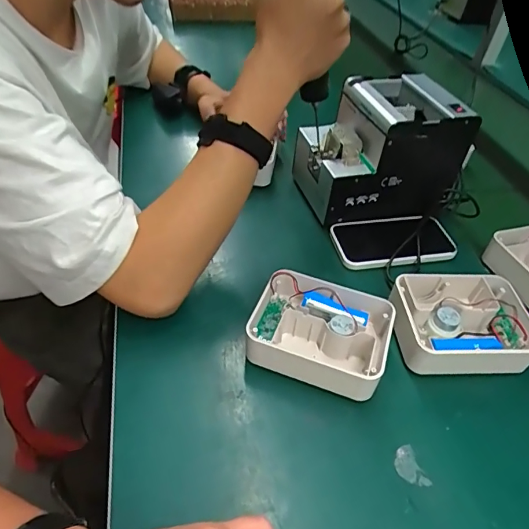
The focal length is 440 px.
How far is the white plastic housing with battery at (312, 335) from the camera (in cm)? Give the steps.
Edge pixels: (253, 311), (387, 356)
Physical size ≈ 13.8 cm
Size in pixels = sqrt((387 - 253)^2 + (356 - 311)^2) = 141 px
Distance = focal length * physical size / size in pixels = 440 * 13.8 / 141 = 43.1 cm
